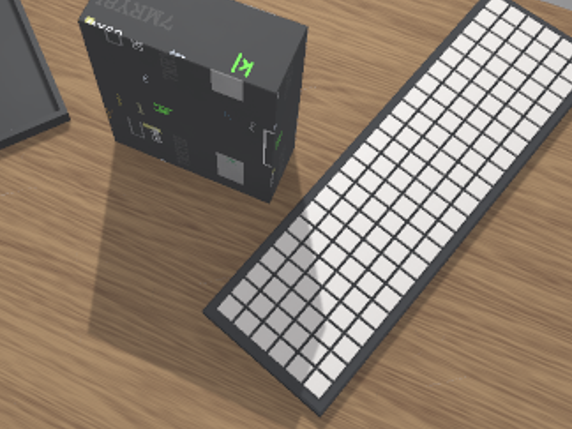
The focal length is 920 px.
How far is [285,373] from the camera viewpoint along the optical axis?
794 mm

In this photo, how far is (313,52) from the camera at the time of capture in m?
0.914

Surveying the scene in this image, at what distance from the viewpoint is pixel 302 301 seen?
812 mm

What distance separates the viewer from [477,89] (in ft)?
2.912

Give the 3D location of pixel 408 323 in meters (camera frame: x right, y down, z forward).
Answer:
(0.103, 0.092, 0.828)

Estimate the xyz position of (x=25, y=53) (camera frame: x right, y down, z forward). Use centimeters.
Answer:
(-26.3, -16.1, 89.8)

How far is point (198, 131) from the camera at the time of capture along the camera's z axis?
0.766m

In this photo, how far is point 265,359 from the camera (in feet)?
2.616

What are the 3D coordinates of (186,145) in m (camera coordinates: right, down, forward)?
(-0.087, -0.060, 0.807)

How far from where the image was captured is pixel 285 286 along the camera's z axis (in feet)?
2.676

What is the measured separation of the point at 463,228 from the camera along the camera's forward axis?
844 mm

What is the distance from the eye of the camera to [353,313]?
814 millimetres
